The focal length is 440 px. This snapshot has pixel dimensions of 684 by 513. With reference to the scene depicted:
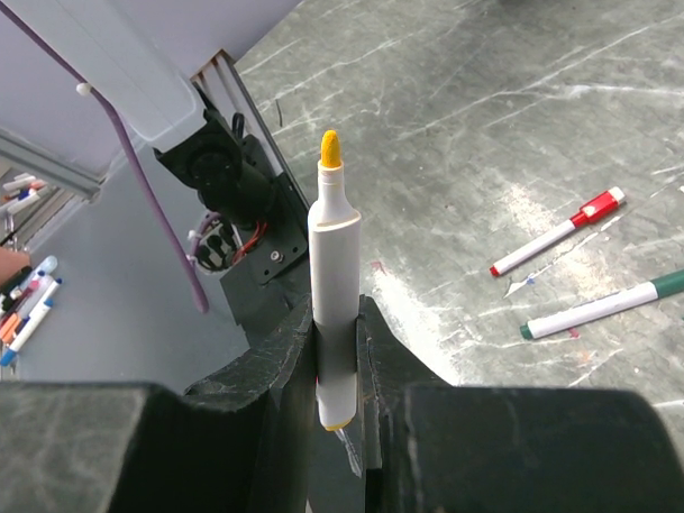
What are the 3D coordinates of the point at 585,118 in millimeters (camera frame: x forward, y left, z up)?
(361, -205, 116)

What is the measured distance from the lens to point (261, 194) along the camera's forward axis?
469mm

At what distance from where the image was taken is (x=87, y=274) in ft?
2.116

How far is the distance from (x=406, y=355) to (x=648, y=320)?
28.4cm

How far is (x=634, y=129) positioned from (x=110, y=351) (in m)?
0.611

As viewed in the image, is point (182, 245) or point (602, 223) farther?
point (182, 245)

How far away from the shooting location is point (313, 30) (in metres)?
0.575

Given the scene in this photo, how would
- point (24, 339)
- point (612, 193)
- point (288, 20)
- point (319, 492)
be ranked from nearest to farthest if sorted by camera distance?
point (612, 193) → point (319, 492) → point (288, 20) → point (24, 339)

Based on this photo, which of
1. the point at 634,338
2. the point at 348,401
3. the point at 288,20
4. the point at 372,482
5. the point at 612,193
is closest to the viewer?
the point at 372,482

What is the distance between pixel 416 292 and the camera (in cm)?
38.7

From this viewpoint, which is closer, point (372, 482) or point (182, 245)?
point (372, 482)

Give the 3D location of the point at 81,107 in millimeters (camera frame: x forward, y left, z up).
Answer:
(638, 376, 216)

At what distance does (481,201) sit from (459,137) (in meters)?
0.073

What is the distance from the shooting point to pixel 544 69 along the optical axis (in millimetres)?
393

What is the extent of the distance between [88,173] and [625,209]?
0.730m

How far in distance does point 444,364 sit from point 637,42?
0.315 meters

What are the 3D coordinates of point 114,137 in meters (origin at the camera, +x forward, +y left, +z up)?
(0.692, 0.357, 0.186)

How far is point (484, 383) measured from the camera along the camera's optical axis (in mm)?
335

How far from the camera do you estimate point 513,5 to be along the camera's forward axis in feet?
1.417

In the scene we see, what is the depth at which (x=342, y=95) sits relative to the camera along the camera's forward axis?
51.0cm

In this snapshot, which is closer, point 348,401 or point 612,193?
point 348,401

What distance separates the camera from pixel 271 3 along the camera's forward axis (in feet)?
2.057

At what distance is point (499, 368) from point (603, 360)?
0.071 metres
